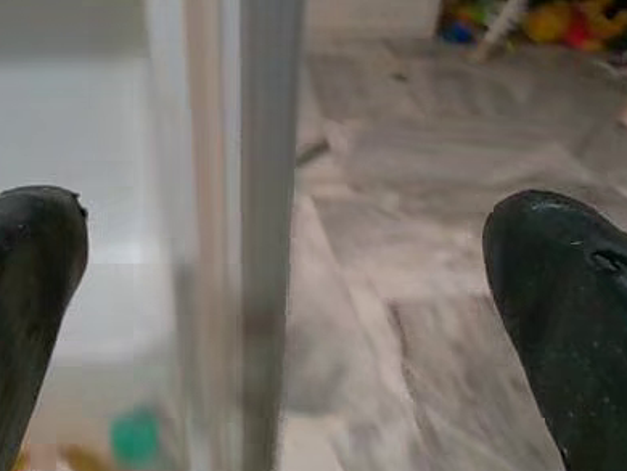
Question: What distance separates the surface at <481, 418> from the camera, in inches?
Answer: 42.2 inches or so.

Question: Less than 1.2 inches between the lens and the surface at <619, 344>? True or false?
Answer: False.

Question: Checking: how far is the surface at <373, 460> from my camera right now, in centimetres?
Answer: Around 99.8 centimetres.

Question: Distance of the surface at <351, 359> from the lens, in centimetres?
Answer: The surface at <351, 359> sits about 112.2 centimetres away.

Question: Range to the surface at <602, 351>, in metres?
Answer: 0.077 metres from the camera.

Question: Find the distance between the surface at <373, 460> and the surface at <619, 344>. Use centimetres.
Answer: About 97.8 centimetres apart.

